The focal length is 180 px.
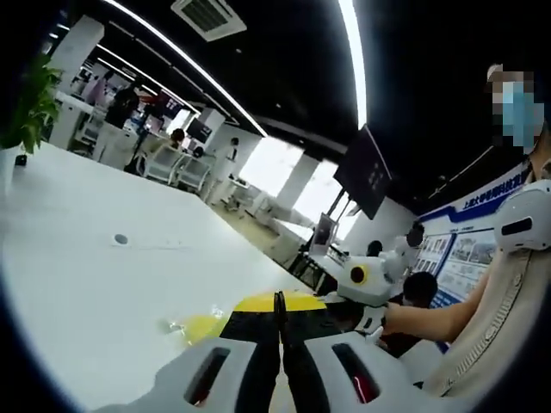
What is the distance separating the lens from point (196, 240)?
63.2 cm

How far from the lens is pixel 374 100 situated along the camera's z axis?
197.7cm

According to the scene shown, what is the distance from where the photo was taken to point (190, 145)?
10.903 ft

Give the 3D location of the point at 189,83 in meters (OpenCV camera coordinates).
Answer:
(-2.804, -3.861, 4.269)

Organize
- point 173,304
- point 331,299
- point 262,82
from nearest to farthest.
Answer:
point 331,299
point 173,304
point 262,82

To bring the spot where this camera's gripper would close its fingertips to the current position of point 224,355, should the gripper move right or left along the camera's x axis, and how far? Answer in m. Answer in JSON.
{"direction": "left", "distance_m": 0.017}

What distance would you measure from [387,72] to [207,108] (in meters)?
6.023

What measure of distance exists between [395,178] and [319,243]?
11.688 feet

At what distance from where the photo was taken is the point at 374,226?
165.88 inches

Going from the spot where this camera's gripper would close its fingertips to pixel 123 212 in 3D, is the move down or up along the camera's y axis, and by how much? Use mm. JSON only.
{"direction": "up", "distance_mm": 29}

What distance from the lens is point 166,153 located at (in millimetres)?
2130

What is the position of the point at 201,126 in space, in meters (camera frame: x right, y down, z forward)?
(-1.599, -1.651, 3.241)

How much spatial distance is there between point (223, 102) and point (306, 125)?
2.993m

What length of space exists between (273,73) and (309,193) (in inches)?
130.83

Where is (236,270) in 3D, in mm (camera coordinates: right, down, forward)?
(-150, 226, 602)

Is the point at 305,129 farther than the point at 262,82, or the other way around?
the point at 305,129

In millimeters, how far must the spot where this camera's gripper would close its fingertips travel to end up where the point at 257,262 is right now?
687

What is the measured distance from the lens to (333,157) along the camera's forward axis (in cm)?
503.2

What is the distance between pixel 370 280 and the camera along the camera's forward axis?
0.203 meters

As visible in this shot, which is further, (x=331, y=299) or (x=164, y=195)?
(x=164, y=195)

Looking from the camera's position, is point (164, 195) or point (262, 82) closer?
point (164, 195)

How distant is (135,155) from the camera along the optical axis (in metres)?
2.430

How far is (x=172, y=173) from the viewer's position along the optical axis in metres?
2.424

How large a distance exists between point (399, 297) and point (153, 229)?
1.316 meters

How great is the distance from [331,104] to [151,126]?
10.763ft

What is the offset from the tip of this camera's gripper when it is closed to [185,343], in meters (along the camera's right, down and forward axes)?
(-0.162, 0.192, 0.097)

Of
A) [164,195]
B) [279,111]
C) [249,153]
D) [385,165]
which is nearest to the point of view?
[164,195]
